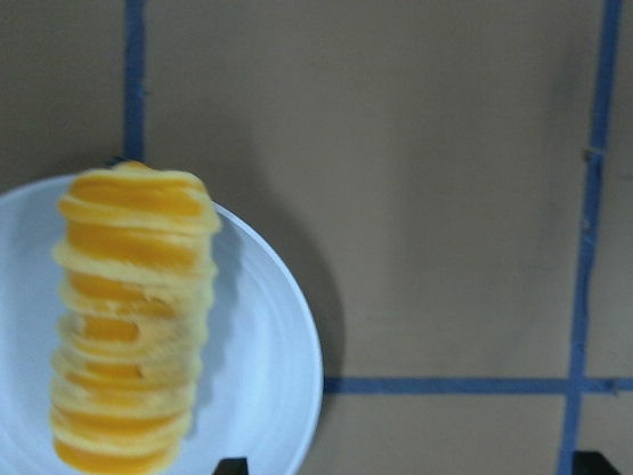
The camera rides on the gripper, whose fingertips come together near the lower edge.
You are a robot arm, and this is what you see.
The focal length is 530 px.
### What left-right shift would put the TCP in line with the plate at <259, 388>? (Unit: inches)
Left by 2.8 in.

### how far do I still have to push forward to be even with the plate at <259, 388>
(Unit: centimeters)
12.3 cm.

